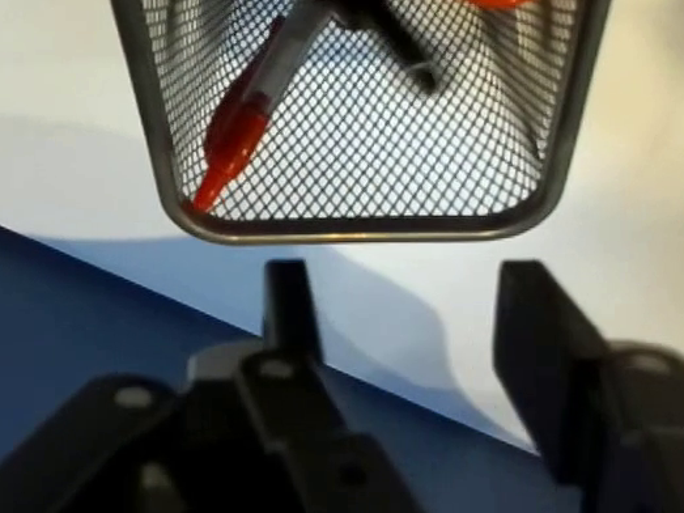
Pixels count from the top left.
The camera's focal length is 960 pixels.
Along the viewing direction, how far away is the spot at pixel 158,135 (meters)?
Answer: 0.219 meters
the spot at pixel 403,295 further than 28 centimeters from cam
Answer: yes
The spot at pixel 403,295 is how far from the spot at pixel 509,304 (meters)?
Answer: 0.299 meters
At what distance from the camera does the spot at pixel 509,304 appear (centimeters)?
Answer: 16.9 centimeters
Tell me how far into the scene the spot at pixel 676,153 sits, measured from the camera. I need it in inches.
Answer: 15.3 inches
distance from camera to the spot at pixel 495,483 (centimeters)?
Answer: 55.6 centimeters
